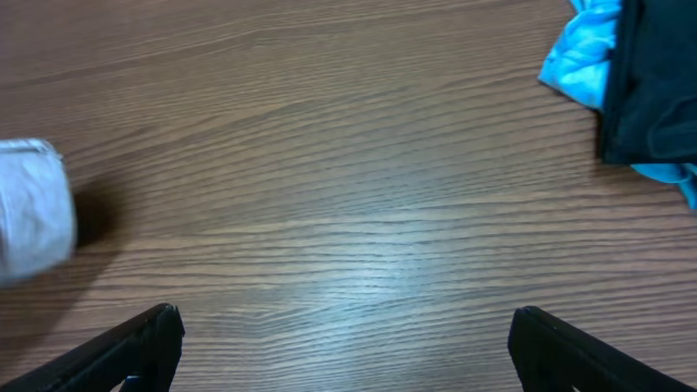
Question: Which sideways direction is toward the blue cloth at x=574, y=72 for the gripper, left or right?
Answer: Right

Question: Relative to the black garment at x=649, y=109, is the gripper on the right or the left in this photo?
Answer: Left

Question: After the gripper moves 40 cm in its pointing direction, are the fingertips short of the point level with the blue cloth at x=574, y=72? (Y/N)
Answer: N

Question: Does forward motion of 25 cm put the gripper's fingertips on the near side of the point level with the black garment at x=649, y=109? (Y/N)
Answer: N

